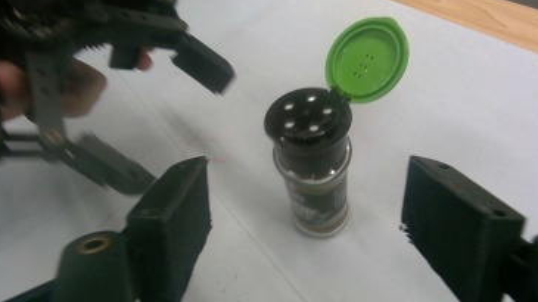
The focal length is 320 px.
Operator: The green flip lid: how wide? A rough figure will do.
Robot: Around 0.04 metres
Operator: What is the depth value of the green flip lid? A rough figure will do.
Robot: Around 0.15 metres
